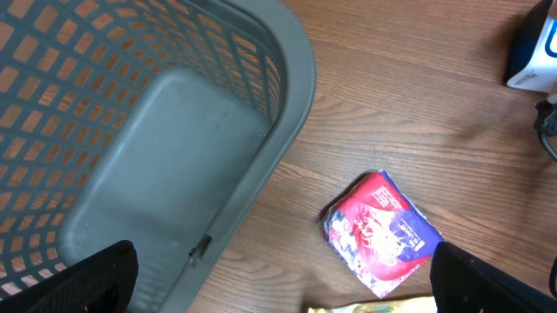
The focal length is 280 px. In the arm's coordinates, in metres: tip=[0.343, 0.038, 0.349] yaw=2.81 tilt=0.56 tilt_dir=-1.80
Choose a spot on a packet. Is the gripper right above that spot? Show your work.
Packet: at (379, 234)
Going straight down, the gripper lands at: (292, 201)
Error right in the image ~ 0.118 m
Error up in the image ~ -0.038 m
Image right, in the arm's axes = (cos(yaw), sin(yaw)) = (cos(2.81), sin(2.81)) = (-0.946, 0.326)
Image up, in the arm's axes = (-sin(yaw), cos(yaw)) = (-0.326, -0.946)
Move = error right * image right + error up * image up = 0.118 * (-0.946, 0.326) + (-0.038) * (-0.326, -0.946) = (-0.099, 0.074) m
Target = tip + move = (0.343, 0.038) + (-0.099, 0.074) = (0.244, 0.112) m
Length of the move = sqrt((-0.099)**2 + 0.074**2) = 0.124 m
Lined up (within 0.02 m)? 0.124 >= 0.02, so no
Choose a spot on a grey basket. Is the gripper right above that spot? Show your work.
Grey basket: at (144, 150)
Going straight down, the gripper lands at: (292, 201)
Error right in the image ~ -0.240 m
Error up in the image ~ 0.078 m
Image right, in the arm's axes = (cos(yaw), sin(yaw)) = (cos(2.81), sin(2.81)) = (-0.946, 0.326)
Image up, in the arm's axes = (-sin(yaw), cos(yaw)) = (-0.326, -0.946)
Move = error right * image right + error up * image up = -0.240 * (-0.946, 0.326) + 0.078 * (-0.326, -0.946) = (0.202, -0.152) m
Target = tip + move = (0.343, 0.038) + (0.202, -0.152) = (0.545, -0.114) m
Length of the move = sqrt(0.202**2 + (-0.152)**2) = 0.253 m
Lined up (within 0.02 m)? 0.253 >= 0.02, so no
